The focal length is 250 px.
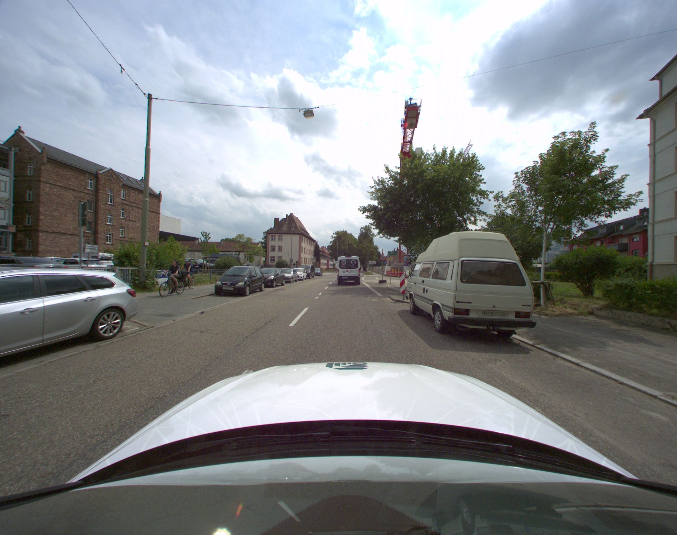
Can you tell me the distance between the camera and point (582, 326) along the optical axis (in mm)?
6961

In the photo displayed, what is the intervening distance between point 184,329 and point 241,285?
23.3 feet

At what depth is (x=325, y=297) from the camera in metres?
12.9

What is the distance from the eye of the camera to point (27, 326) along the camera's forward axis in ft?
13.2

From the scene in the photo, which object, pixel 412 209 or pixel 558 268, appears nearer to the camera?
pixel 558 268

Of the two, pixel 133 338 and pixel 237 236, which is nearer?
pixel 133 338

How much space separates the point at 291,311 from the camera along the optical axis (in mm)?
8782

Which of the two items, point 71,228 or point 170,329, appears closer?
point 170,329

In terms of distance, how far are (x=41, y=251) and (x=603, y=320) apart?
63.7 metres

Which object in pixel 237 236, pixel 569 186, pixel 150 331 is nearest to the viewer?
pixel 150 331

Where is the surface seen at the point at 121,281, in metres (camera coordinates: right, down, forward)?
(-5.19, 0.37, 5.93)

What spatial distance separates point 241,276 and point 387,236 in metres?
12.0

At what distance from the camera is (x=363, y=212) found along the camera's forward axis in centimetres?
1986

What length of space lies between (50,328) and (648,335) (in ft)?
40.5

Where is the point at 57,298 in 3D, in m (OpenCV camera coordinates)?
(-5.08, 0.57, 4.50)

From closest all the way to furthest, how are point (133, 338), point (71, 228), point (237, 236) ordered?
point (133, 338)
point (237, 236)
point (71, 228)

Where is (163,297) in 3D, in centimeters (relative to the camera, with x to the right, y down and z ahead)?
(-829, 144, 1170)

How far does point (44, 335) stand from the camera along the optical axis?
167 inches

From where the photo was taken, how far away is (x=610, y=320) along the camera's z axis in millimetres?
7515

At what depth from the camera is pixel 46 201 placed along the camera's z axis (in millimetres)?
40098

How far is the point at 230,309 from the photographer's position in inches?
367

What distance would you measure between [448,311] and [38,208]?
6098cm

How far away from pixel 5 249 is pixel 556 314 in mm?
61224
